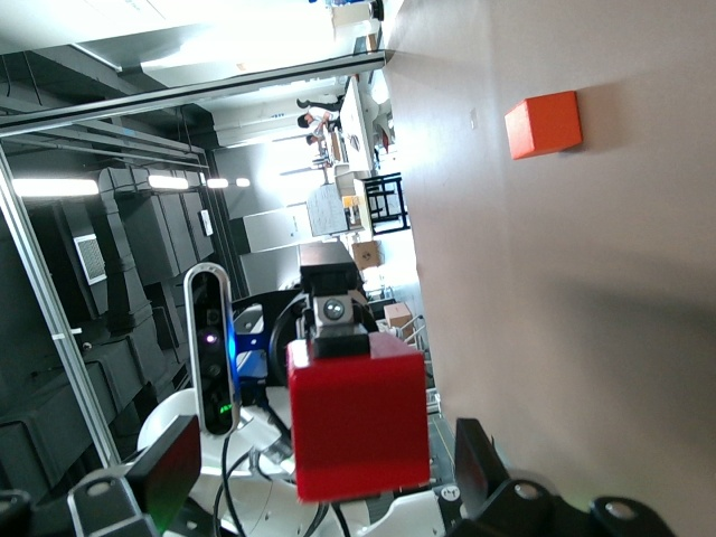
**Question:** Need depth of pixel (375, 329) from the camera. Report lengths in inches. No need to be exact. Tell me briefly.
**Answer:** The depth of pixel (375, 329) is 9 in.

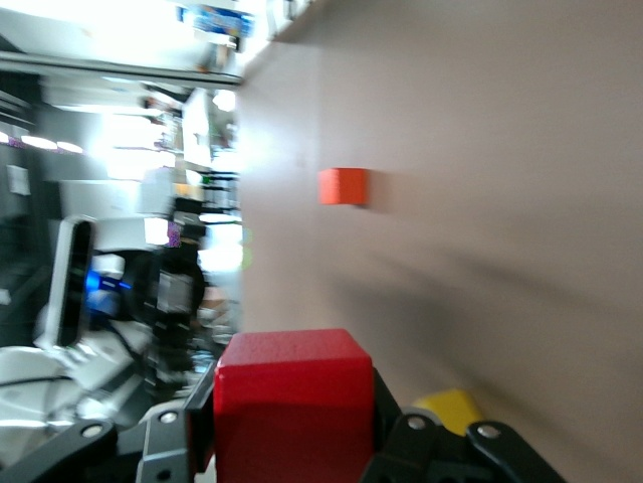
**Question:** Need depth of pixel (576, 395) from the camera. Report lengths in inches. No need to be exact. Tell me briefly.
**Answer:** The depth of pixel (576, 395) is 11 in.

